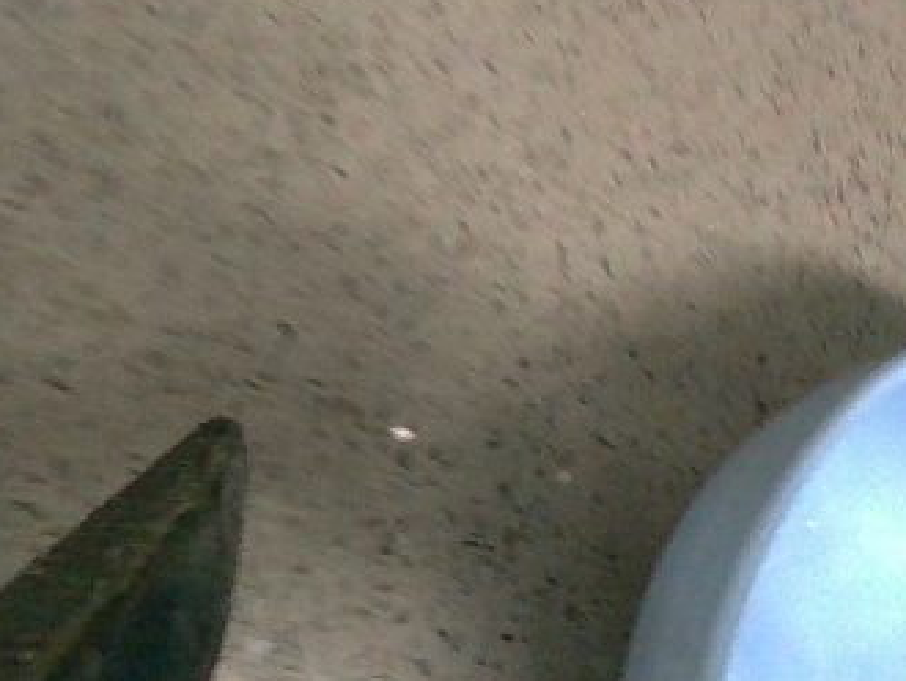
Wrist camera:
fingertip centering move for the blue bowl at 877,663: right: 2.5 inches; down: 4.5 inches
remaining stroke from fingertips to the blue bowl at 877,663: 2.8 inches
